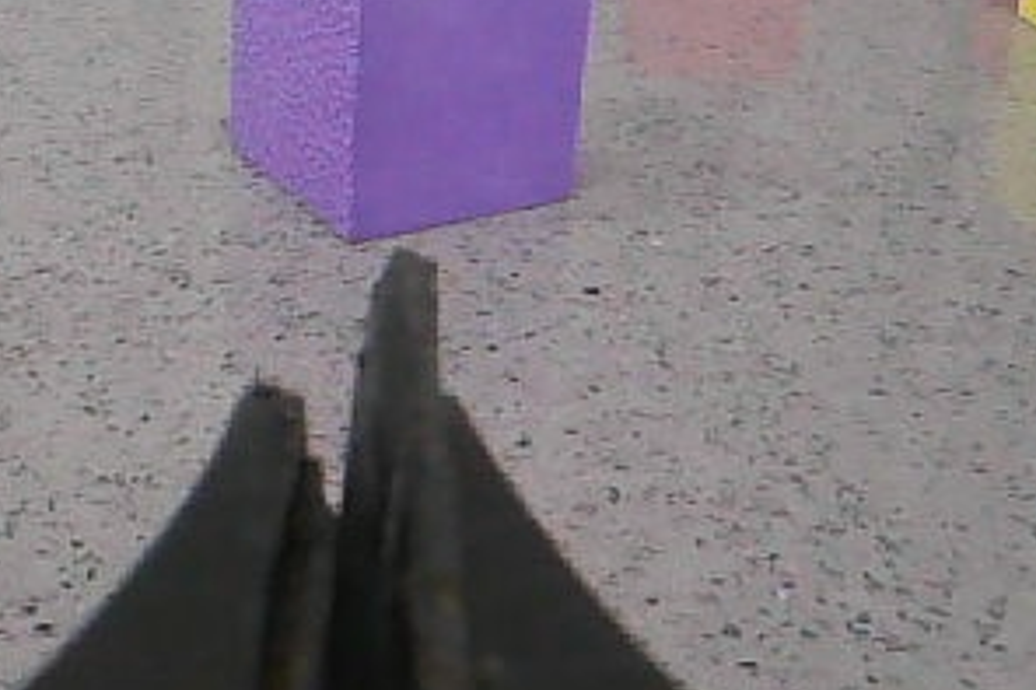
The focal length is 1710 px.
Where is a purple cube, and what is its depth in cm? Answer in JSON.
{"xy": [407, 19], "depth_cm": 35.5}
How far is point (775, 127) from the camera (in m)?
0.445
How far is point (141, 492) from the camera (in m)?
0.279
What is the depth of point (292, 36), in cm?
37.6
